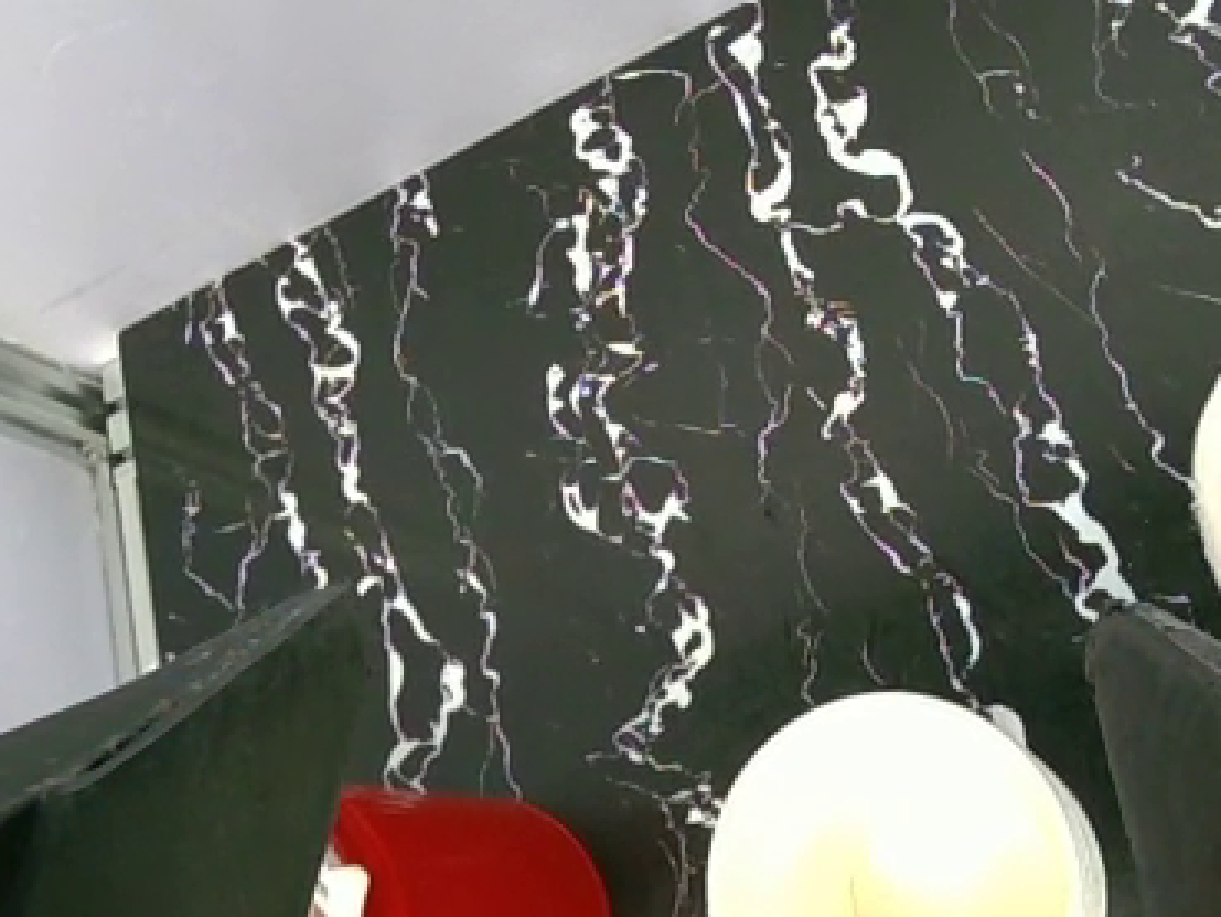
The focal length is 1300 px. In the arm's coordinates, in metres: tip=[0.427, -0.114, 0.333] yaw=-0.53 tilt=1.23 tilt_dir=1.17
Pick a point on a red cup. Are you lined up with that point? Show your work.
Red cup: at (484, 908)
Spot straight below the gripper: (1048, 824)
Offset right in the picture ≈ -0.165 m
Offset up in the picture ≈ -0.028 m
Picture right, in the arm's axes = (cos(yaw), sin(yaw)) = (cos(-0.53), sin(-0.53)) = (0.863, -0.506)
Picture up, in the arm's axes = (-sin(yaw), cos(yaw)) = (0.506, 0.863)
Move = offset right × picture right + offset up × picture up = -0.165 × (0.863, -0.506) + (-0.028) × (0.506, 0.863) = (-0.157, 0.059) m
Target = tip + move = (0.427, -0.114) + (-0.157, 0.059) = (0.270, -0.055) m
Length of the move = √((-0.157)² + 0.059²) = 0.168 m
Lined up (within 0.02 m)? 0.168 ≥ 0.02, so no
